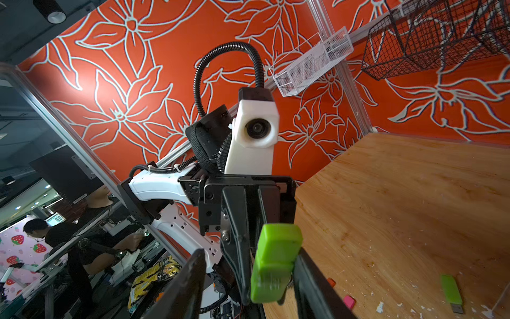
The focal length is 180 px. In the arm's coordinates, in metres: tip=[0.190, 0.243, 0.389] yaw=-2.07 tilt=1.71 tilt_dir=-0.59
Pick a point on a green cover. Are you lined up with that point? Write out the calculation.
Green cover: at (280, 240)
Going straight down, the gripper lands at: (256, 265)
Error right in the image ≈ 0.022 m
Error up in the image ≈ -0.014 m, ignoring height (the point only appears above the landing spot because of the viewpoint)
Image right, in the arm's axes = (cos(yaw), sin(yaw)) = (cos(-2.07), sin(-2.07)) = (-0.479, -0.878)
Image up, in the arm's axes = (-sin(yaw), cos(yaw)) = (0.878, -0.479)
Move = error right × image right + error up × image up = 0.022 × (-0.479, -0.878) + (-0.014) × (0.878, -0.479) = (-0.023, -0.013) m
Goal = tip + move = (0.190, 0.243) + (-0.023, -0.013) = (0.167, 0.230) m
Distance to move = √((-0.023)² + (-0.013)²) = 0.026 m
Lined up (within 0.02 m)? 0.026 ≥ 0.02, so no
